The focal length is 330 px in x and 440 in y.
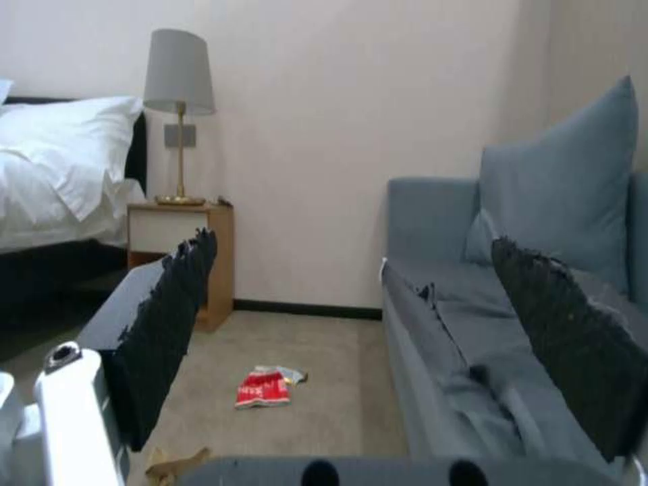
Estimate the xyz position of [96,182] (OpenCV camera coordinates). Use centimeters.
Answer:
(-88.1, -17.9, 126.1)

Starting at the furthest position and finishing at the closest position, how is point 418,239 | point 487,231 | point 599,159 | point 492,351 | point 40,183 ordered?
point 418,239 → point 487,231 → point 40,183 → point 599,159 → point 492,351

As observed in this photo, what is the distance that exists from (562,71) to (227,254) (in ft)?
5.809

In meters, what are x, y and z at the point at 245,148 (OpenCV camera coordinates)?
(-0.438, -0.395, 1.810)

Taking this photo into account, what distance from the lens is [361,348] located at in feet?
4.869

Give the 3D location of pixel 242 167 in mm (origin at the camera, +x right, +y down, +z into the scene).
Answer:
(-455, -318, 1819)

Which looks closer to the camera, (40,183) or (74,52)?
(40,183)

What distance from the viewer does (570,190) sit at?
1037 mm

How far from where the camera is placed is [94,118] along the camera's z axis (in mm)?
1605

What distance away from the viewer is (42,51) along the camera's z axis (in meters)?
1.814

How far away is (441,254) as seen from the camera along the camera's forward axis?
1578mm

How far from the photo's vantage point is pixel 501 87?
1.672 m

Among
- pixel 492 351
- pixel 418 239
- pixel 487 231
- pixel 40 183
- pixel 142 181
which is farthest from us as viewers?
pixel 142 181

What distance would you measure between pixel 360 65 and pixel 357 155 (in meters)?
0.347

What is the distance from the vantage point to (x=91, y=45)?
179.8 cm

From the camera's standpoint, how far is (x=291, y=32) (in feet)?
5.649

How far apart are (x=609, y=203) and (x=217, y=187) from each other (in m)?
1.690

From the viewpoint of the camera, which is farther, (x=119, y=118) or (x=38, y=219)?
(x=119, y=118)

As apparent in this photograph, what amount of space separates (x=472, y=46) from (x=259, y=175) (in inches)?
47.88

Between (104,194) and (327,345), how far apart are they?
1.033 metres

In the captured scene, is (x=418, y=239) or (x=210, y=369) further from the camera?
(x=418, y=239)

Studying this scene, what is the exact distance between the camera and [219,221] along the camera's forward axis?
5.290 feet

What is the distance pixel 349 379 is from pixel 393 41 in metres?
1.279
